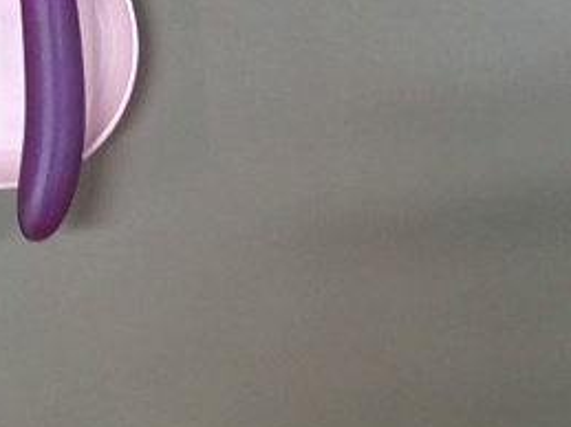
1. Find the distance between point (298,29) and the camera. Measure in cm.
60.5
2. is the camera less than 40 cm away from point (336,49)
No.
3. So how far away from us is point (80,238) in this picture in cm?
62.1
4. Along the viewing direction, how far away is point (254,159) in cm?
62.1
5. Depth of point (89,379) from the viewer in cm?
64.4
